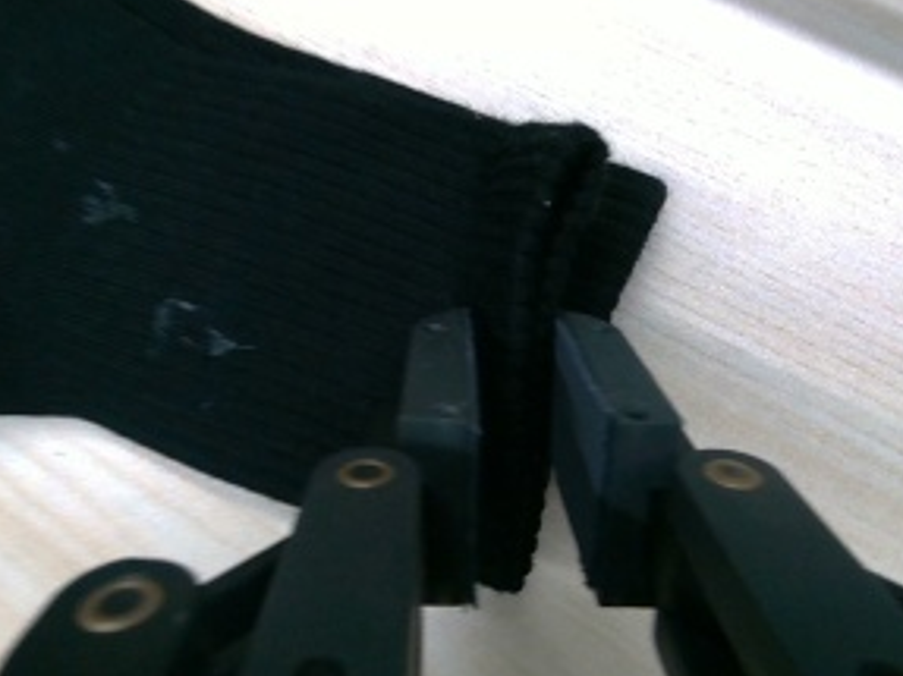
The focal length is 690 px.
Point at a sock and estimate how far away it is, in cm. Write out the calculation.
Position in the image: (155, 215)
Opposite edges: (125, 431), (236, 31)
Apparent span = √((236 - 125)² + (431 - 31)²) = 415 px
Real span ≈ 7.5 cm
Depth = focal length × real span / apparent span = 690 × 7.5 / 415 = 12.5 cm
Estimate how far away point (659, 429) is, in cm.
7.2
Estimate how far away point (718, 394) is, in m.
0.12
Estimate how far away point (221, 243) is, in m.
0.12
